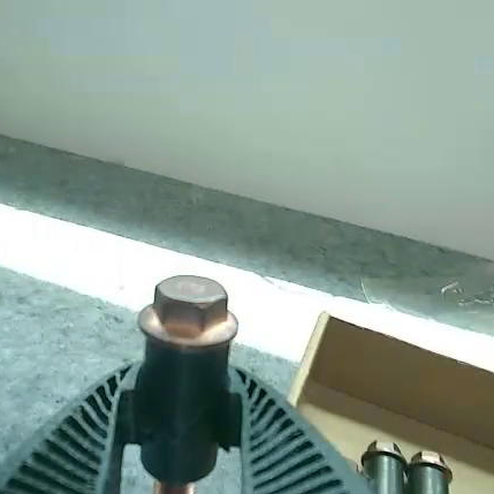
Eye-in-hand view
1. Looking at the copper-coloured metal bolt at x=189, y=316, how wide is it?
Best guess: 1.8 cm.
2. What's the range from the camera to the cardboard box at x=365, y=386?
Looks like 28.2 cm.
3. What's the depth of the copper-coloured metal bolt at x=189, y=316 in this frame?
Roughly 10.3 cm.
